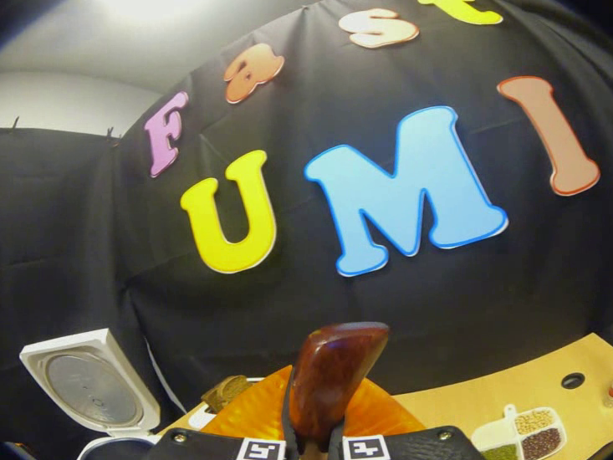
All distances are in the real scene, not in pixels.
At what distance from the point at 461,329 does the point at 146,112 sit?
135.4 cm

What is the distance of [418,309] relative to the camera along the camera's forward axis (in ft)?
1.568

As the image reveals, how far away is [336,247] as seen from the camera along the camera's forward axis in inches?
21.89

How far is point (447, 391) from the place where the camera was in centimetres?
42.5

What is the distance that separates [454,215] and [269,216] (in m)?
0.402

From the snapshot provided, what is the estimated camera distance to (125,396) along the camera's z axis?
9.87 inches

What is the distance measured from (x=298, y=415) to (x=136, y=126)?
1271 millimetres

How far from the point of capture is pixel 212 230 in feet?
2.257

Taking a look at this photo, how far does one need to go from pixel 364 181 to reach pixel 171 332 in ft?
2.672

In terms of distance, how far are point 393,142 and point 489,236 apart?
0.910 ft

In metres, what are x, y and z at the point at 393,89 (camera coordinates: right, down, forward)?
(0.186, -0.351, 0.490)

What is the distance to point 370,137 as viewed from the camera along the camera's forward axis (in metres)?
0.517

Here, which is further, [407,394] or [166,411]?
[166,411]

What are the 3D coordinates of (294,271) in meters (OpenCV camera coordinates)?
(-0.027, 0.106, 0.598)

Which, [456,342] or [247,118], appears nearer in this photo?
[456,342]

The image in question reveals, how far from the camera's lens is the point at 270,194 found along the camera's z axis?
628 mm

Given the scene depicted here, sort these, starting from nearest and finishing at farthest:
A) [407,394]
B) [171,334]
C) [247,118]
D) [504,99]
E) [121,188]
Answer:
[504,99] < [407,394] < [247,118] < [171,334] < [121,188]

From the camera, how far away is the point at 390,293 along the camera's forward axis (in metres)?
0.505

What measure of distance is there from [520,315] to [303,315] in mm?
484

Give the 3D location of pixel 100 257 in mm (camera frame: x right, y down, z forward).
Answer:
(-838, 101, 850)

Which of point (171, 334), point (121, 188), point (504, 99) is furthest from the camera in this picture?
point (121, 188)

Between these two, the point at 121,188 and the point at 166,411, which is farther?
the point at 121,188

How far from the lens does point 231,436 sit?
2.53 inches
